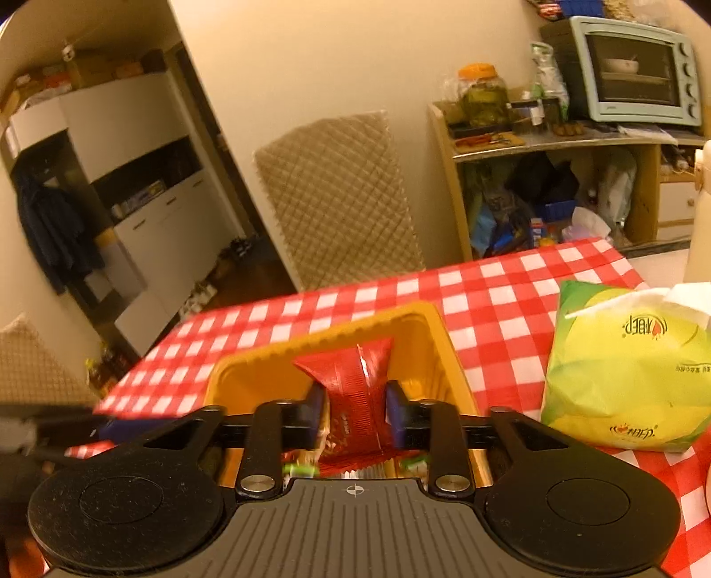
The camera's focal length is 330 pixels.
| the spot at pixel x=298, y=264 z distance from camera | 1102 mm. |
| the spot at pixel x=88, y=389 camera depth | 1033 mm. |
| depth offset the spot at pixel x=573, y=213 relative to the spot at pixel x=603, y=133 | 217 mm. |
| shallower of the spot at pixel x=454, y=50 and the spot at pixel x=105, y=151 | The spot at pixel x=454, y=50. |
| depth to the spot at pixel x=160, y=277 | 2142 mm. |
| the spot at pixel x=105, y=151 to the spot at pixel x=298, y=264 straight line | 1895 mm. |
